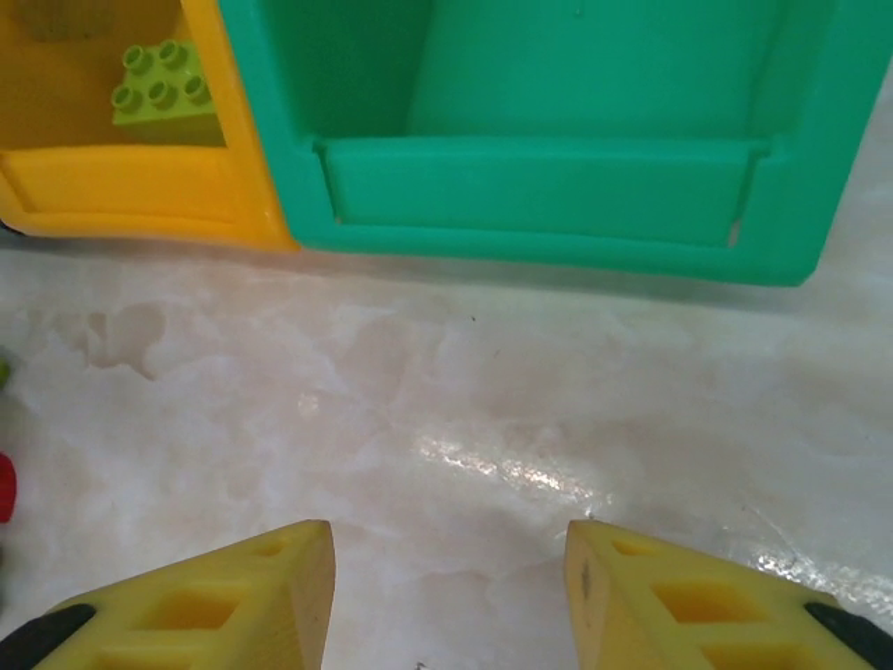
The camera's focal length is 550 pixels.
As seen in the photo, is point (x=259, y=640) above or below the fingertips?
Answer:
Below
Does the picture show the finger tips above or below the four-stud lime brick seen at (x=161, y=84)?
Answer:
Below
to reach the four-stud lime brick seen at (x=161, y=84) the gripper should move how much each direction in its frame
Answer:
Left: 10.0 cm; up: 7.1 cm; forward: 14.3 cm
